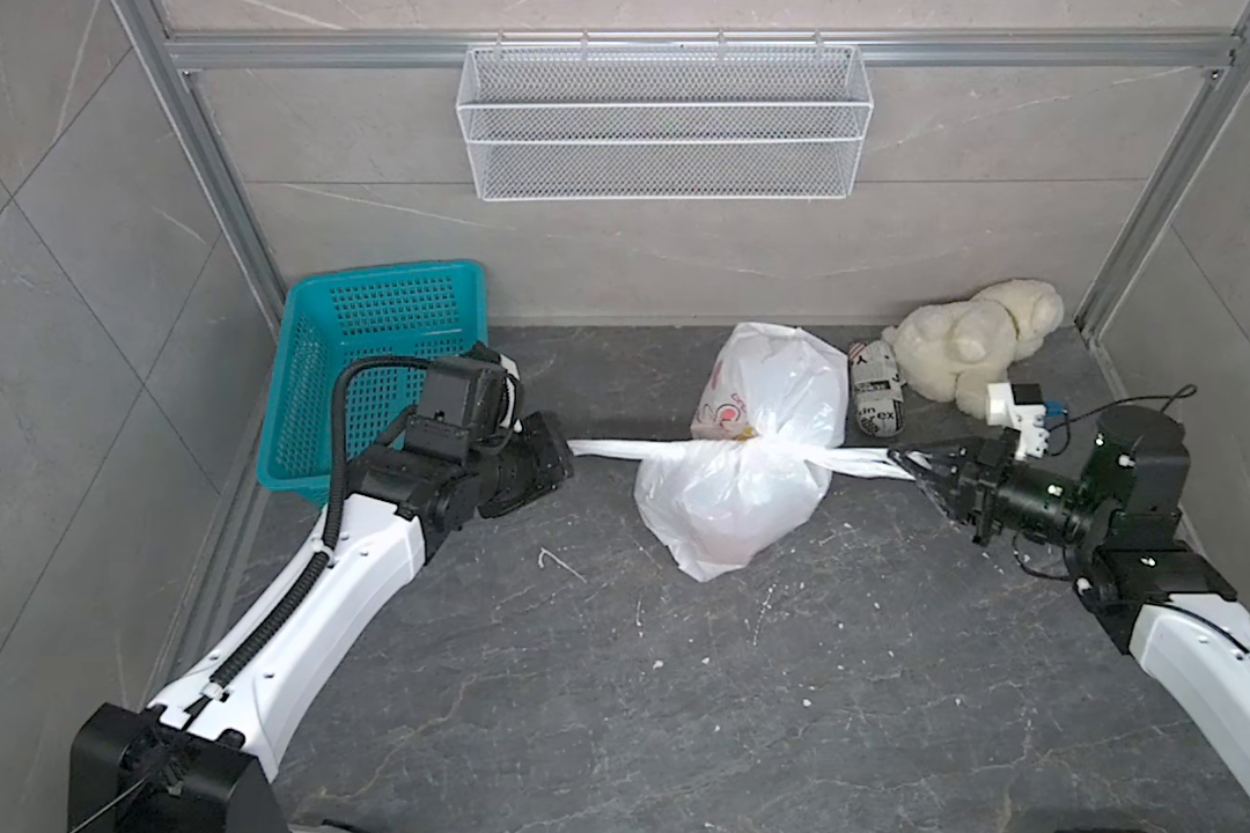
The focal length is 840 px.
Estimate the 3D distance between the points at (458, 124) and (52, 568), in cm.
58.3
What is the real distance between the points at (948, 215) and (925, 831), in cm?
74.8
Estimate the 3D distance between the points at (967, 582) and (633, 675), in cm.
40.0
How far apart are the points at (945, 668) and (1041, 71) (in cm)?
68.2
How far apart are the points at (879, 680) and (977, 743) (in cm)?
11.0
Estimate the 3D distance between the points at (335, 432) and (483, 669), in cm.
41.1
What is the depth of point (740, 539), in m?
0.801
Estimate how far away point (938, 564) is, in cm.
98.6
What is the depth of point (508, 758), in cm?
85.1
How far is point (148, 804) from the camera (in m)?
0.457
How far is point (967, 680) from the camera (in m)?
0.896
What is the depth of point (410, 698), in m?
0.891
